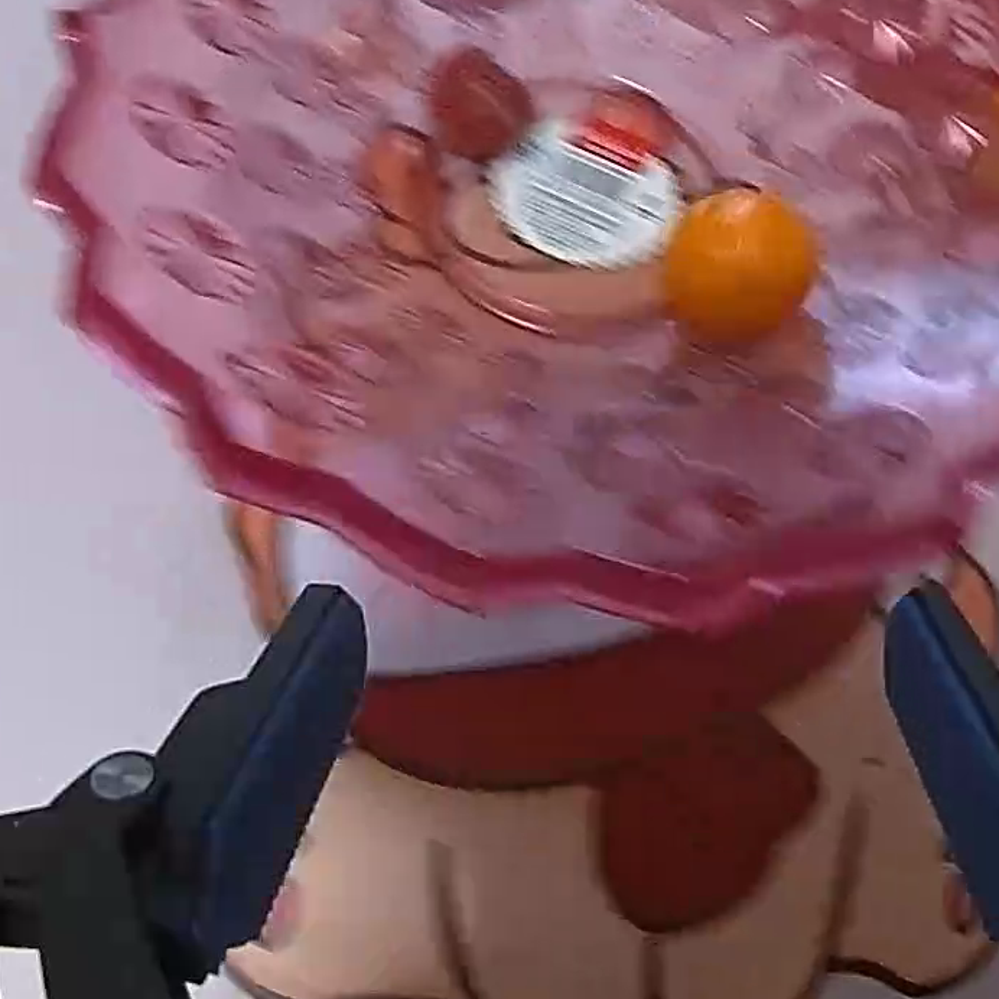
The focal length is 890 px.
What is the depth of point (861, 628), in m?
0.221
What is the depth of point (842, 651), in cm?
21.7
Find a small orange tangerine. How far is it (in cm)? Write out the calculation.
Location: (744, 259)
Edges: (696, 335), (778, 198)
Apparent size = sqrt((778 - 696)**2 + (335 - 198)**2) = 160 px
True size ~ 4.2 cm
Depth = focal length * true size / apparent size = 890 * 4.2 / 160 = 23.4 cm
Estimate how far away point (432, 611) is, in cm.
20.3
